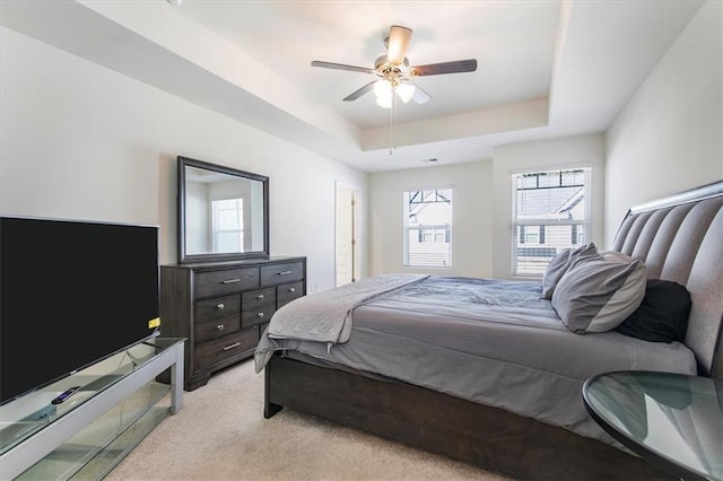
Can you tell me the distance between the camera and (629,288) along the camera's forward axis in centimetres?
140

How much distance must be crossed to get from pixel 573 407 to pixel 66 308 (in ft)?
7.56

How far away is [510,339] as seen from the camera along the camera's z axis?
146 centimetres

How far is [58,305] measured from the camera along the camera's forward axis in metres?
1.50

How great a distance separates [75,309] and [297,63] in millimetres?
2539

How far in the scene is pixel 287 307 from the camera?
2006mm

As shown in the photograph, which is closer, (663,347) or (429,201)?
(663,347)

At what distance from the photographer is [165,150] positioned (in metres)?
2.81

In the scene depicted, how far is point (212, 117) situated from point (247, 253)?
4.65 feet

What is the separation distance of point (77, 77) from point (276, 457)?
278 centimetres

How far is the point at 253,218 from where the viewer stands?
3604 millimetres

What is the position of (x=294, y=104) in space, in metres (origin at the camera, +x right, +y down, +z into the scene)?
(-0.71, -1.43, 3.39)

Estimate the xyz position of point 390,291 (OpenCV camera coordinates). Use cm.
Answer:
(21, 38, 237)

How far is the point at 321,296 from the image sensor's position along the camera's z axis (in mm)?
2156

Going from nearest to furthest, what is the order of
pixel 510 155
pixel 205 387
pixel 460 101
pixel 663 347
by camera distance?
1. pixel 663 347
2. pixel 205 387
3. pixel 460 101
4. pixel 510 155

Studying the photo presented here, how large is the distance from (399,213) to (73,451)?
17.3 ft

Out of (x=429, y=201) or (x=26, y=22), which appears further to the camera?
(x=429, y=201)

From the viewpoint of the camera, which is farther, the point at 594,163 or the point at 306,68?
the point at 594,163

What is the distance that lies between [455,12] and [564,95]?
1.40 m

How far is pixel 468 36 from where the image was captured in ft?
8.42

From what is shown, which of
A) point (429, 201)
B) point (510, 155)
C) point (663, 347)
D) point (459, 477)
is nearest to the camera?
point (663, 347)

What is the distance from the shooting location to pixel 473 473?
5.13ft

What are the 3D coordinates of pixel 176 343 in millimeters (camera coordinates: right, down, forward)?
(-1251, 700, 2189)
